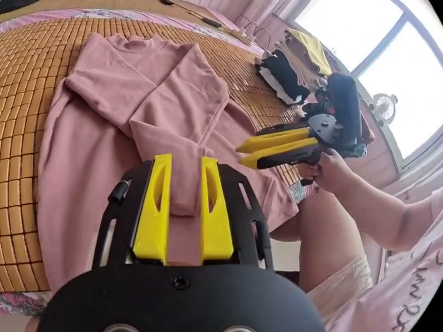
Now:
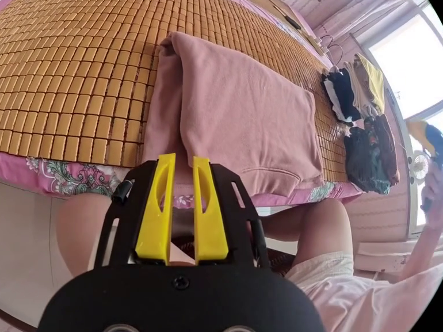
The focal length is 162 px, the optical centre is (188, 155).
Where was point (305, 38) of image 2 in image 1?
[228, 34]
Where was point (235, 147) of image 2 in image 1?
hidden
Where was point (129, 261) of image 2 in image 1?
on the gripper
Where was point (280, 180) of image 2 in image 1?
hidden
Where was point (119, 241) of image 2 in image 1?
on the gripper
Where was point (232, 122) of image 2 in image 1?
hidden
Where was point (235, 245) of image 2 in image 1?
on the gripper
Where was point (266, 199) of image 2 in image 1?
hidden
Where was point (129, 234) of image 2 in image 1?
on the gripper
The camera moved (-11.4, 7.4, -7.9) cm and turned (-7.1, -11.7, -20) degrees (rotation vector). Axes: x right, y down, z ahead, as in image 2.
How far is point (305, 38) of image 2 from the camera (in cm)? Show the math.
Match in image 1: (228, 34)
Lens distortion: too large to triangulate
Depth ≈ 90.6 cm
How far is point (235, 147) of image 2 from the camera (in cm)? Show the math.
Match in image 1: hidden, so can't triangulate
Depth ≈ 30.8 cm
